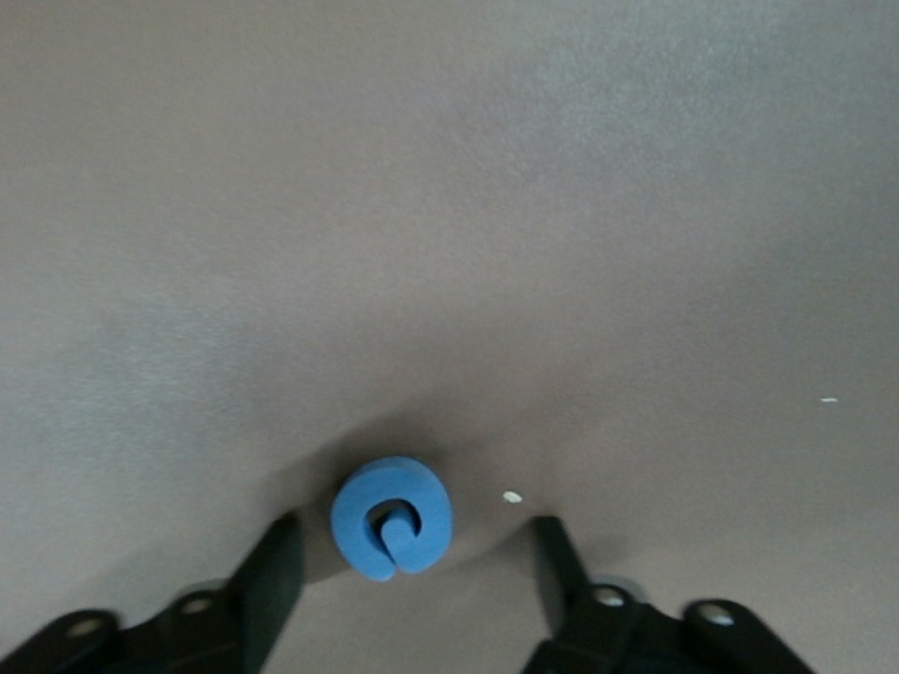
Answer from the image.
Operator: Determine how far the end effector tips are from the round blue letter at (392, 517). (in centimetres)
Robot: ~2.9 cm.
